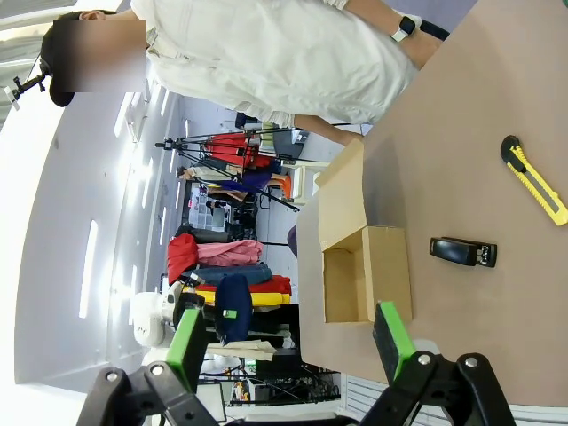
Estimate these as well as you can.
Let me check the distance from the knife at column 532, row 180 to the spot at column 155, row 232.
[A] 1.22 m
[B] 5.82 m
[C] 12.72 m
[D] 2.66 m
B
Which is further off, the knife at column 532, row 180 or the spot at column 335, row 179?
[A] the spot at column 335, row 179
[B] the knife at column 532, row 180
A
How far back from the lens is the spot at column 155, row 232?
[A] 3.05 m
[B] 5.49 m
B
In this image, is the spot at column 107, row 114 over 8.2 m away from the camera?
[A] Yes
[B] No
B
